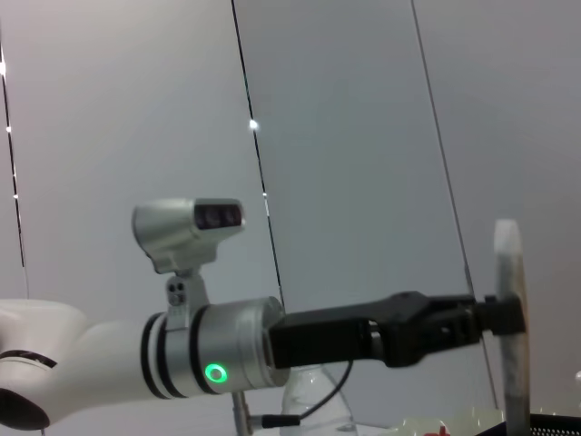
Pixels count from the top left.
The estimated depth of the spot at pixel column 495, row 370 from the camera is 66 cm.
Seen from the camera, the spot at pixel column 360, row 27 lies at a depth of 80 cm.
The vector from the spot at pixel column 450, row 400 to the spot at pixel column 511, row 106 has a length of 37 cm.
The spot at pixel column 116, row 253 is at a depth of 86 cm.
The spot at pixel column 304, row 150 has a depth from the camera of 91 cm.
